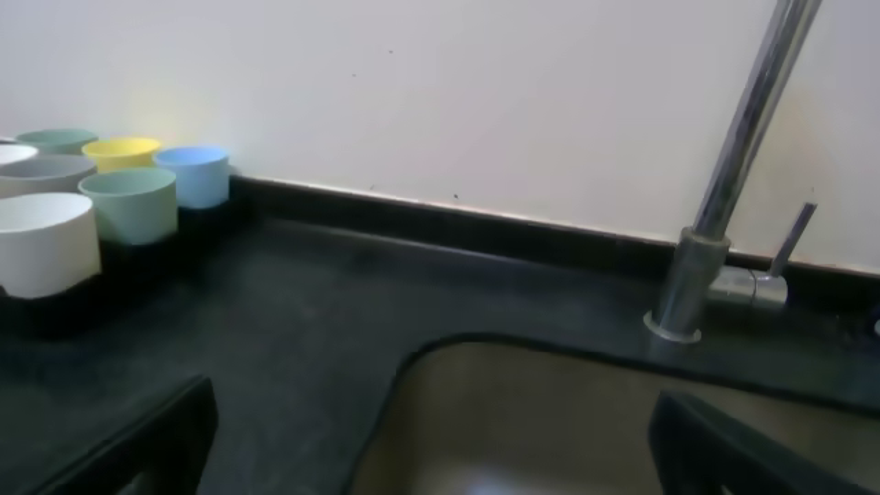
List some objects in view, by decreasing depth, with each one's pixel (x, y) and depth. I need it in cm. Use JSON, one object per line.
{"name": "green cup", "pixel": [47, 140], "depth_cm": 51.9}
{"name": "yellow cup", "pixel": [121, 153], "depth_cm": 50.3}
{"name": "blue cup", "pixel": [202, 172], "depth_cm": 46.1}
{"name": "gray cup", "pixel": [40, 173], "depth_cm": 42.3}
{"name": "metal sink", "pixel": [465, 418], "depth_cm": 40.0}
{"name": "green cup", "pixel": [134, 206], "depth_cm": 38.0}
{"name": "black cup tray", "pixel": [128, 274], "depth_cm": 36.9}
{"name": "metal faucet", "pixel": [697, 272], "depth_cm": 36.4}
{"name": "white cup", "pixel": [50, 244], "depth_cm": 31.8}

